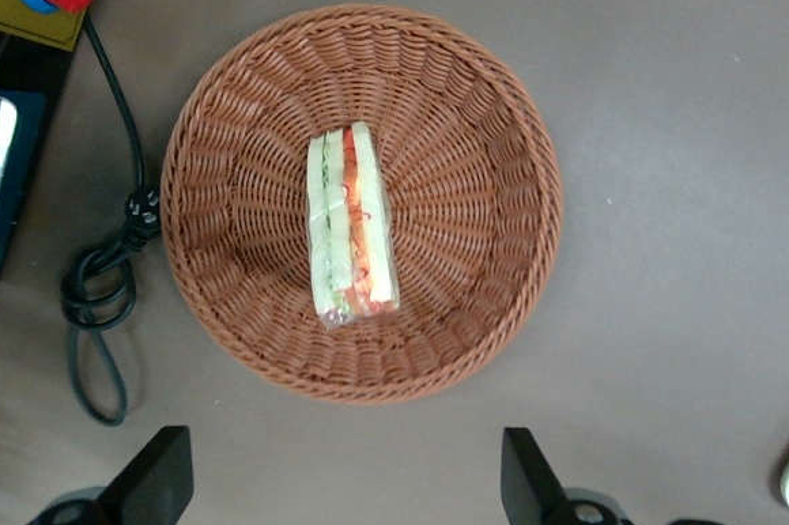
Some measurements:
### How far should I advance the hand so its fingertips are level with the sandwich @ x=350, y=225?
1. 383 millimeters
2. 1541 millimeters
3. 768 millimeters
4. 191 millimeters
4

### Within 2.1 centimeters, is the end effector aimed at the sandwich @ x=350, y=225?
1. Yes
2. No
2

